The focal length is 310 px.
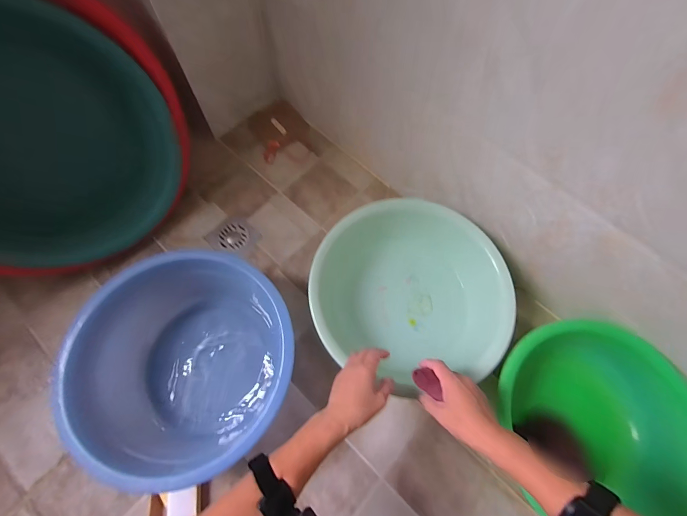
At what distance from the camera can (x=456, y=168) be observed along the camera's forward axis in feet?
2.04

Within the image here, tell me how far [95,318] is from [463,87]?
0.73 m

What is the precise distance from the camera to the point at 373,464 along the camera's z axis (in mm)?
597

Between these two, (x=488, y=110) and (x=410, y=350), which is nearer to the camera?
(x=488, y=110)

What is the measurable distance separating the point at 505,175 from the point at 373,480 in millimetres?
613

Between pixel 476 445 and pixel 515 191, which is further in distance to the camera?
pixel 515 191

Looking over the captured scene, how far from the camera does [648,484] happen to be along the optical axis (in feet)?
1.85

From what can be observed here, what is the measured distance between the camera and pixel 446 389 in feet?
1.45

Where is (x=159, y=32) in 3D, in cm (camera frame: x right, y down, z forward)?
(-35.7, -43.6, 60.2)

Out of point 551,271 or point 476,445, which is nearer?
point 476,445

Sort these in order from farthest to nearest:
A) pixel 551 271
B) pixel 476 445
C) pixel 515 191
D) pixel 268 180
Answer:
1. pixel 268 180
2. pixel 551 271
3. pixel 515 191
4. pixel 476 445

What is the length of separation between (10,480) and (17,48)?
1.00 m

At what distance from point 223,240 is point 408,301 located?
0.47 m

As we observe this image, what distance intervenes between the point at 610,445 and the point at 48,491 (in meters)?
1.06

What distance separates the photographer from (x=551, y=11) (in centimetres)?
36.5

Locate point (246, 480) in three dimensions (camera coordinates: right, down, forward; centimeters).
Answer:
(-10.7, 24.7, 34.6)

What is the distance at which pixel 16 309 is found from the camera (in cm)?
65.4

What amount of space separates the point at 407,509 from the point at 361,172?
2.450 feet

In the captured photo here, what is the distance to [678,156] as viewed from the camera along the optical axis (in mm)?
370

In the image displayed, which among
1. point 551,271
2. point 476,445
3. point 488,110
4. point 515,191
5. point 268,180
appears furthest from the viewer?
point 268,180

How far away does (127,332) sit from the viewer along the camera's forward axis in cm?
58.3

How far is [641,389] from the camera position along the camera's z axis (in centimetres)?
60.0

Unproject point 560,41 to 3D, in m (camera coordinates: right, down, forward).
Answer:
(0.265, -0.264, 0.380)
